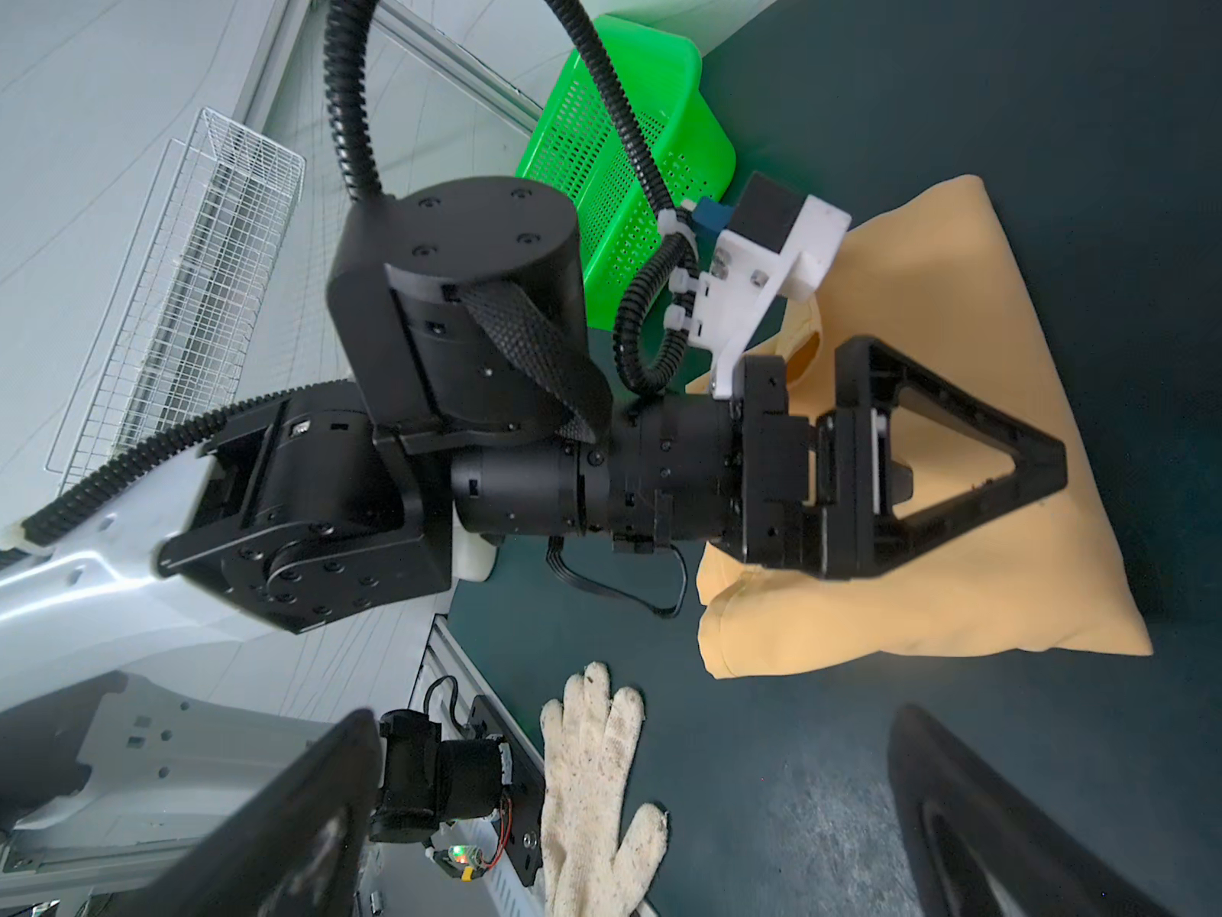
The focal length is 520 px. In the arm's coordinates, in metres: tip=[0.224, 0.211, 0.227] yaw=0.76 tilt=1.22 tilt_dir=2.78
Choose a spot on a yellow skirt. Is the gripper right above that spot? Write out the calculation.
Yellow skirt: pixel (1006, 575)
Where the gripper would land: (1024, 753)
Gap right in the picture ≈ 0.023 m, after correcting for the viewing angle (in raw pixels, the point is left of the landing spot)
Gap up in the picture ≈ 0.060 m
Picture right, in the arm's axes = (cos(yaw), sin(yaw)) = (cos(0.76), sin(0.76)) = (0.725, 0.689)
Picture up, in the arm's axes = (-sin(yaw), cos(yaw)) = (-0.689, 0.725)
Move = gap right × picture right + gap up × picture up = 0.023 × (0.725, 0.689) + 0.060 × (-0.689, 0.725) = (-0.025, 0.059) m
Target = tip + move = (0.224, 0.211) + (-0.025, 0.059) = (0.199, 0.270) m
Length of the move = √((-0.025)² + 0.059²) = 0.064 m
Lined up (within 0.02 m)? 0.064 ≥ 0.02, so no
